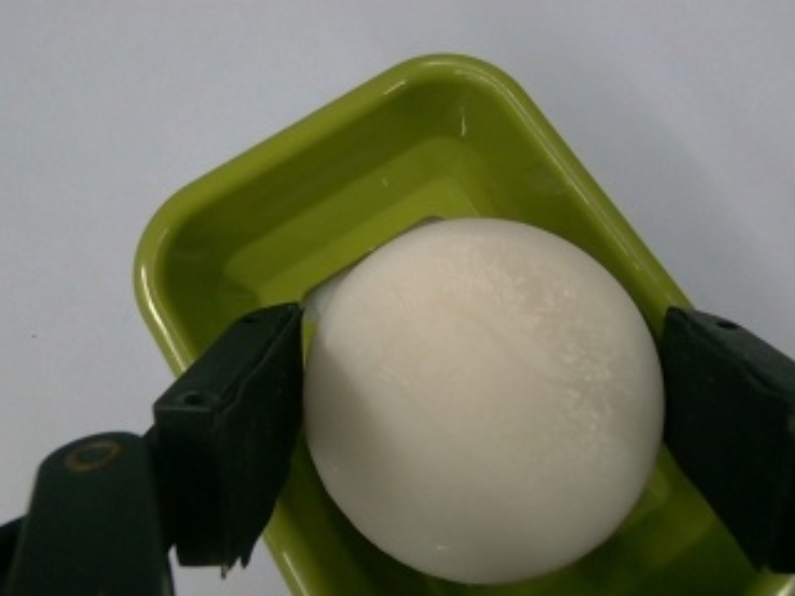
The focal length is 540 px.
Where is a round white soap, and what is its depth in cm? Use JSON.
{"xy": [483, 391], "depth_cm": 7.3}
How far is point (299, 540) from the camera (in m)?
0.096
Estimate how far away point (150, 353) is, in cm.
14.0
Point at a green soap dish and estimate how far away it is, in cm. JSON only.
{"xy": [433, 145], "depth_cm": 13.4}
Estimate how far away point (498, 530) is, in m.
0.070
